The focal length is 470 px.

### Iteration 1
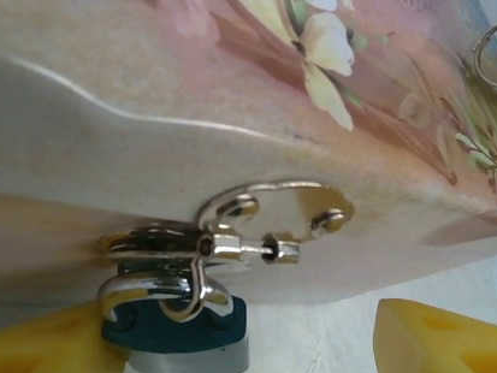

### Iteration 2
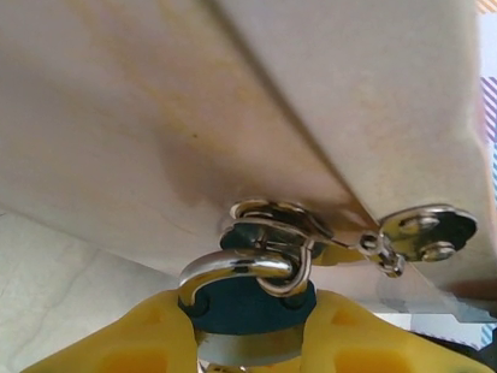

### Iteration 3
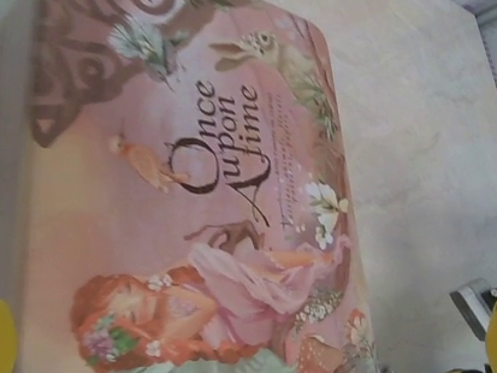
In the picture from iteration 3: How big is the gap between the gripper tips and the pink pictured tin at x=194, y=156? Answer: Something like 12.4cm.
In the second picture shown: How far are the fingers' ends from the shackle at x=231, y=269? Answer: roughly 2.5cm
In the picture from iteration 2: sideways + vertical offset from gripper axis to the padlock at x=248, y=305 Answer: Shift it 0.1cm left and 1.1cm up.
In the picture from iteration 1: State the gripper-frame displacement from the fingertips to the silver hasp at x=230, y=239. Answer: That's 0.3cm left, 3.2cm up and 1.5cm back.
